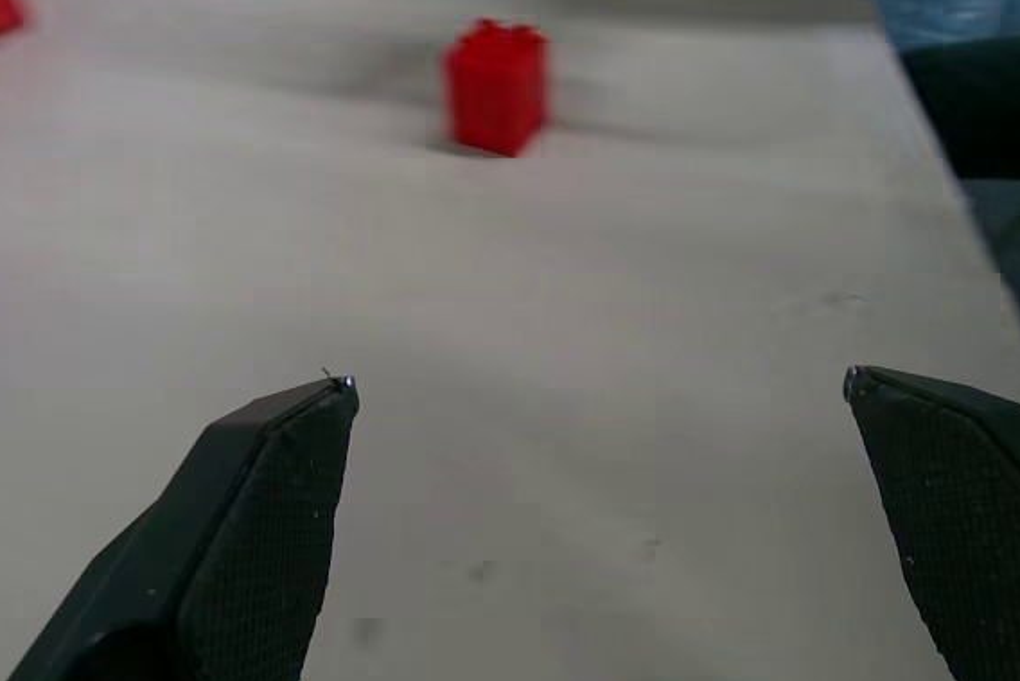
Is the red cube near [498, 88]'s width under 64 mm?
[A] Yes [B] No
A
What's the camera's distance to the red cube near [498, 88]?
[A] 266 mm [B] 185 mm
A
